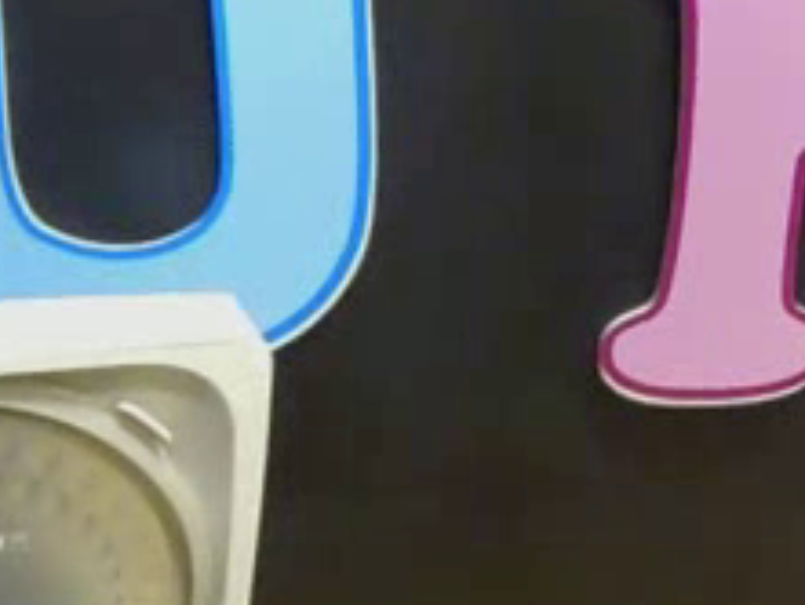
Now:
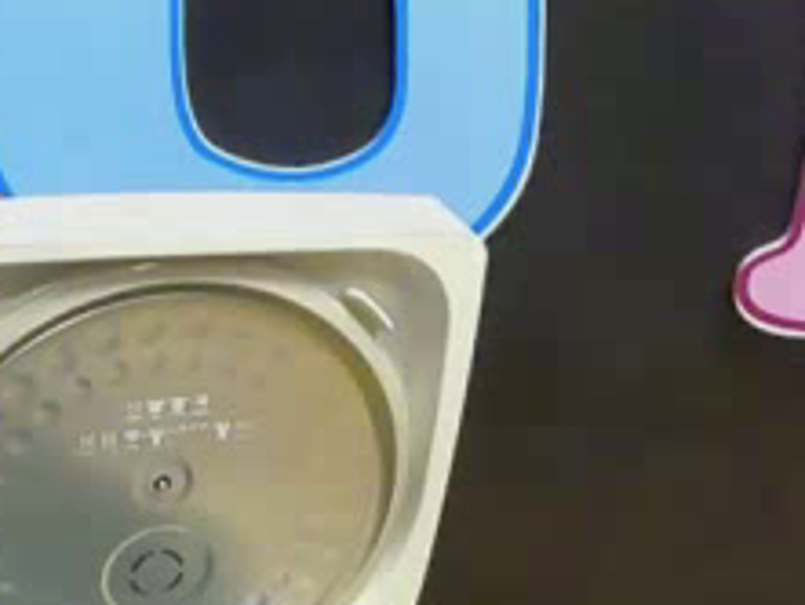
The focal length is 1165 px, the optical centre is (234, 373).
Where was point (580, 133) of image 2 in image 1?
[423, 198]
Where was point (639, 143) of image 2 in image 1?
[489, 206]
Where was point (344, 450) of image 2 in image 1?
[134, 554]
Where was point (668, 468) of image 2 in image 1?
[536, 541]
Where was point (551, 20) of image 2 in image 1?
[383, 80]
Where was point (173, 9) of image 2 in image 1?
out of view
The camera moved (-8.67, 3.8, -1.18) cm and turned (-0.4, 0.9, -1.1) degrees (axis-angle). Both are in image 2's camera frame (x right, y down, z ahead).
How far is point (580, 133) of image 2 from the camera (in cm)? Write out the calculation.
Match in image 1: (423, 198)
Lens distortion: too large to triangulate
Estimated depth: about 52.3 cm
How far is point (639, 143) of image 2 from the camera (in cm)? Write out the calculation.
Match in image 1: (489, 206)
Lens distortion: too large to triangulate
Estimated depth: about 52.0 cm
